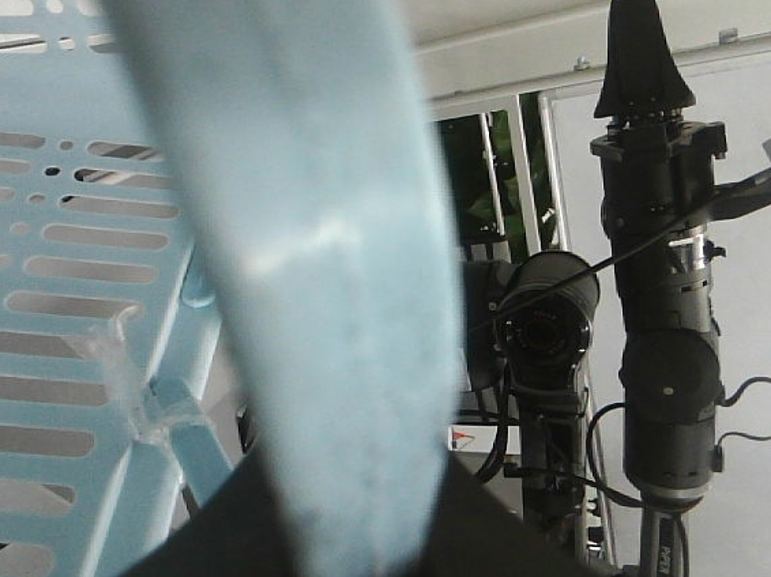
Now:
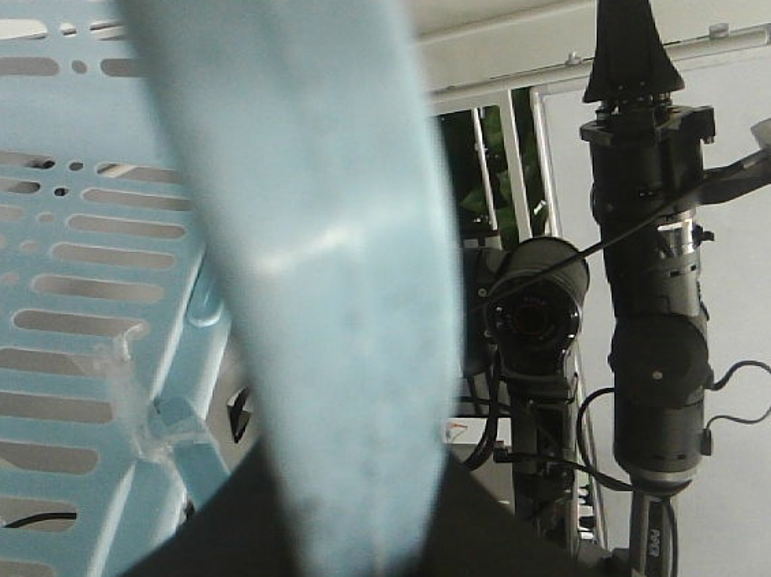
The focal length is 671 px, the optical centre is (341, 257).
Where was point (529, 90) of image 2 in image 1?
[537, 95]
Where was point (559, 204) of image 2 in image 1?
[567, 211]
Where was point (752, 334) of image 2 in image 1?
[764, 343]
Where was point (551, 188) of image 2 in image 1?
[559, 193]
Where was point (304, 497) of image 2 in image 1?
moved
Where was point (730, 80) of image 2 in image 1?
[741, 86]
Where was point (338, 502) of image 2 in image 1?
moved
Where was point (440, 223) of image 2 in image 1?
moved
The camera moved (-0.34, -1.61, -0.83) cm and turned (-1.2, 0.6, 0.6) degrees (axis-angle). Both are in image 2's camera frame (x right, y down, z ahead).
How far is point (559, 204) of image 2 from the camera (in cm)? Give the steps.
Match in image 1: (567, 211)
Lens distortion: small
Corrected for the turn = (567, 211) rotated by (1.2, -0.6, -0.6) degrees = (559, 195)
Disparity in y = 195 - 204 = -9 px, too small to triangulate
Depth by eye: about 109.3 cm
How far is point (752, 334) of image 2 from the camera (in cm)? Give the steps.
Match in image 1: (764, 343)
Lens distortion: small
Corrected for the turn = (764, 343) rotated by (1.2, -0.6, -0.6) degrees = (754, 324)
Disparity in y = 324 - 334 = -10 px
Pixels from centre = 324 - 257 = 67 px
Depth = (focal length * move down - pixels from centre * move ahead) / disparity = (671 * (-1.61) - 67 * (-0.83)) / (-10) = (-1080.31 - (-55.61)) / (-10) = -1024.7 / (-10) = 102.5 cm
